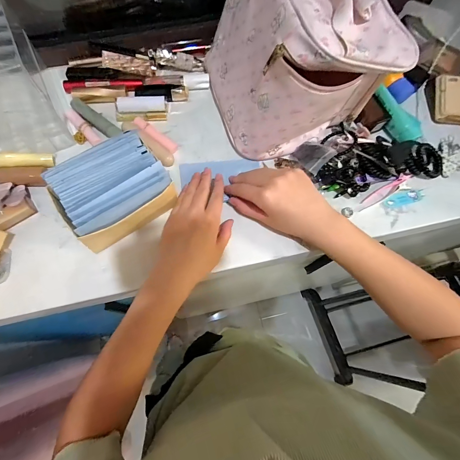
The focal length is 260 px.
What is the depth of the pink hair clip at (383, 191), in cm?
36.7
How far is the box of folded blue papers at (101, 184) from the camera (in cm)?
32.8
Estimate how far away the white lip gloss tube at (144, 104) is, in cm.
41.9
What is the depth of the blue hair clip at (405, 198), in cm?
37.1
